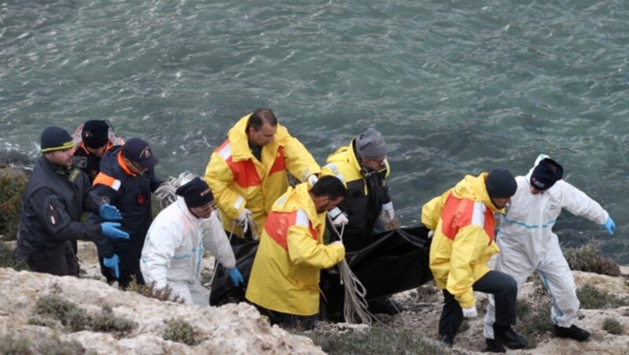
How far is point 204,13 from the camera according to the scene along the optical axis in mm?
42812

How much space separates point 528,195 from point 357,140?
1.83 meters

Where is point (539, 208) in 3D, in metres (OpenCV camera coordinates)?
(2.10, 0.29, 18.02)

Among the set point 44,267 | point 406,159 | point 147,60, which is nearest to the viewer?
point 44,267

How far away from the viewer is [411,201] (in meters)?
31.5

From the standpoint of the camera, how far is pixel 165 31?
41.6 m

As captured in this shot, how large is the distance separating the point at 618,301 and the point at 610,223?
2.54m

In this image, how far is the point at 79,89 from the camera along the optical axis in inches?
1516

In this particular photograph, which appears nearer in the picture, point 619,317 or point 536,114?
point 619,317

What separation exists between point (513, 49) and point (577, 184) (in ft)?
26.1

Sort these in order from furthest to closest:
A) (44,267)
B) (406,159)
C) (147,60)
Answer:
1. (147,60)
2. (406,159)
3. (44,267)

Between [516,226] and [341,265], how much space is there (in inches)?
66.8

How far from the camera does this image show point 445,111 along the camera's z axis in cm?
3594

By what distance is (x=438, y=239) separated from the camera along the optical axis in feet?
57.3

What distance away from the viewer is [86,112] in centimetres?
3659

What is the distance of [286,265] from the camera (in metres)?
17.3

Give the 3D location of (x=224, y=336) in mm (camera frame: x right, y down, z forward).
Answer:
(-590, 1043, 12633)

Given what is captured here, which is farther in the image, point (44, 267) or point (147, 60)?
point (147, 60)

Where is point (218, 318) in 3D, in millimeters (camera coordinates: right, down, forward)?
(-646, 954, 13039)

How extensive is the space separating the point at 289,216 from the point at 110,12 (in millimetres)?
27009

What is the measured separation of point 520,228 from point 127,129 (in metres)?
18.2

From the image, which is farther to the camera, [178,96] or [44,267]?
[178,96]

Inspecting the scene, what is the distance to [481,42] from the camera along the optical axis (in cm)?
3994
